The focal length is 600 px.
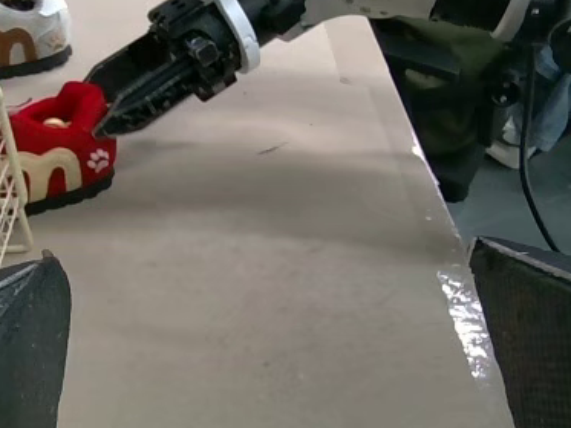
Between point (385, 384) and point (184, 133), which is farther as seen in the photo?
point (184, 133)

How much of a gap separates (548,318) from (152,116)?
1.006 feet

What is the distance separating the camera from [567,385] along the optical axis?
0.259 feet

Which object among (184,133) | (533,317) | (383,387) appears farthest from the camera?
(184,133)

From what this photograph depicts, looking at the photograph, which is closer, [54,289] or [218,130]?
[54,289]

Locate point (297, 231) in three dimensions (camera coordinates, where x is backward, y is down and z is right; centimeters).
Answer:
(-36.4, 1.0, 0.7)

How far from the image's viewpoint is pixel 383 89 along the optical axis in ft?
1.612

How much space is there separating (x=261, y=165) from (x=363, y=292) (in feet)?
0.398

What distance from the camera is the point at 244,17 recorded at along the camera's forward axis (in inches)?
13.56

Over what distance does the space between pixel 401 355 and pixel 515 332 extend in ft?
0.722

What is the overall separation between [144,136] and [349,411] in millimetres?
243

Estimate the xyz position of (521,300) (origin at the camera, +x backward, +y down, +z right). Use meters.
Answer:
(-0.090, 0.012, 0.033)

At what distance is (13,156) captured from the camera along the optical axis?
0.297 m

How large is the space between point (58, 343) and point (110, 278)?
24.5cm

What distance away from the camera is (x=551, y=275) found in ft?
0.271

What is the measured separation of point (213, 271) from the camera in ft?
1.099

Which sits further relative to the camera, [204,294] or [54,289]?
[204,294]

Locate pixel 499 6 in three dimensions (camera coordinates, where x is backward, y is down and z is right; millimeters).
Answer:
(-349, -114, 116)

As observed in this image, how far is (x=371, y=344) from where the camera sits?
307mm

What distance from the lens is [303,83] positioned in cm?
49.1

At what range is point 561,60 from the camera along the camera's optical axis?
14.16 inches

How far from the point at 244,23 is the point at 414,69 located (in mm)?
549

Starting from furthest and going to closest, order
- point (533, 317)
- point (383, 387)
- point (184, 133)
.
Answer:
point (184, 133) → point (383, 387) → point (533, 317)
